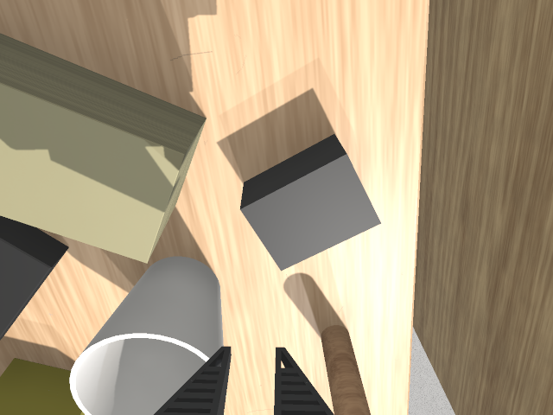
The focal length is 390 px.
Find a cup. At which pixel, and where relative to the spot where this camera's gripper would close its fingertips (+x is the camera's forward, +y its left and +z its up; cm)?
(148, 364), offset (10.7, 7.7, -4.9)

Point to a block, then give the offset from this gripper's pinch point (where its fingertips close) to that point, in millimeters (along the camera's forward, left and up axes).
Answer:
(308, 203), offset (63, -27, 59)

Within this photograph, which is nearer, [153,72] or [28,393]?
[153,72]

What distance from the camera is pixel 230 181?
25.4cm

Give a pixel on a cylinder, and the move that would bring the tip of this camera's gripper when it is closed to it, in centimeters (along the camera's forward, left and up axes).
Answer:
(343, 373), offset (11.2, -5.5, -5.6)

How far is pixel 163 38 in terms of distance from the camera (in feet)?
0.71

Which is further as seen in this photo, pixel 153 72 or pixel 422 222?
pixel 422 222

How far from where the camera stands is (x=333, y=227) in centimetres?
22.4

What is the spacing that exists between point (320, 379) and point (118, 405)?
170mm

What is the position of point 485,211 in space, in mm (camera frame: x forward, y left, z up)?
(580, -312, -6)

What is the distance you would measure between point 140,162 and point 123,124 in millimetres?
19

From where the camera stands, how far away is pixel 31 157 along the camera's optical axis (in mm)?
170

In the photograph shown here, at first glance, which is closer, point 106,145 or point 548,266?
point 106,145

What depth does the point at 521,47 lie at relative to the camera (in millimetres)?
454

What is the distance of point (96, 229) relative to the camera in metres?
0.19

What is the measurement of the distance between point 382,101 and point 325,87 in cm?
3.6

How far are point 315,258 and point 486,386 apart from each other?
543 mm

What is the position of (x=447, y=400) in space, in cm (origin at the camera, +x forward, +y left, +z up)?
(157.2, -69.2, -78.3)

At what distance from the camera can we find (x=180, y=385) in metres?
0.25

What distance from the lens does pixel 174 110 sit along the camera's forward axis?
0.22 m
